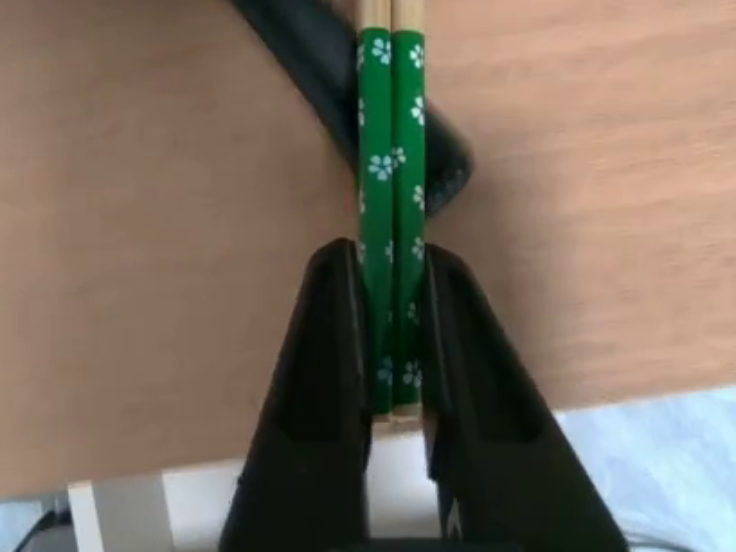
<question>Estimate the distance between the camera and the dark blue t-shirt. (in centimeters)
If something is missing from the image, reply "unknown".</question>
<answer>unknown</answer>
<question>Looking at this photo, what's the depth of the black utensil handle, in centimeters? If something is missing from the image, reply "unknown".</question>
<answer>14.7 centimeters</answer>
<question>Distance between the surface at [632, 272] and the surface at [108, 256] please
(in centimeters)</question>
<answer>14.7 centimeters</answer>
